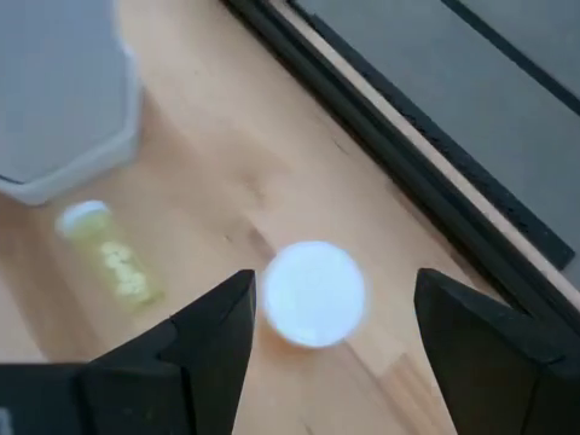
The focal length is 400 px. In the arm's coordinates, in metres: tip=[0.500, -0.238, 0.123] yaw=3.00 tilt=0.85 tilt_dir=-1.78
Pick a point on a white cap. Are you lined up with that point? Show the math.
White cap: at (313, 277)
Spot straight below the gripper: (317, 329)
Gap right in the picture ≈ -0.002 m
Gap up in the picture ≈ 0.021 m
Picture right, in the arm's axes = (cos(yaw), sin(yaw)) = (cos(3.00), sin(3.00)) = (-0.990, 0.141)
Picture up, in the arm's axes = (-sin(yaw), cos(yaw)) = (-0.141, -0.990)
Move = gap right × picture right + gap up × picture up = -0.002 × (-0.990, 0.141) + 0.021 × (-0.141, -0.990) = (-0.001, -0.021) m
Goal = tip + move = (0.500, -0.238) + (-0.001, -0.021) = (0.499, -0.259) m
Length of the move = √((-0.001)² + (-0.021)²) = 0.021 m
Lined up (within 0.02 m)? 0.021 ≥ 0.02, so no
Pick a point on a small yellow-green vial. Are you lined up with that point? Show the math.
Small yellow-green vial: at (87, 228)
Spot straight below the gripper: (317, 329)
Gap right in the picture ≈ -0.127 m
Gap up in the picture ≈ 0.066 m
Picture right, in the arm's axes = (cos(yaw), sin(yaw)) = (cos(3.00), sin(3.00)) = (-0.990, 0.141)
Picture up, in the arm's axes = (-sin(yaw), cos(yaw)) = (-0.141, -0.990)
Move = gap right × picture right + gap up × picture up = -0.127 × (-0.990, 0.141) + 0.066 × (-0.141, -0.990) = (0.116, -0.083) m
Goal = tip + move = (0.500, -0.238) + (0.116, -0.083) = (0.616, -0.321) m
Length of the move = √(0.116² + (-0.083)²) = 0.143 m
Lined up (within 0.02 m)? 0.143 ≥ 0.02, so no
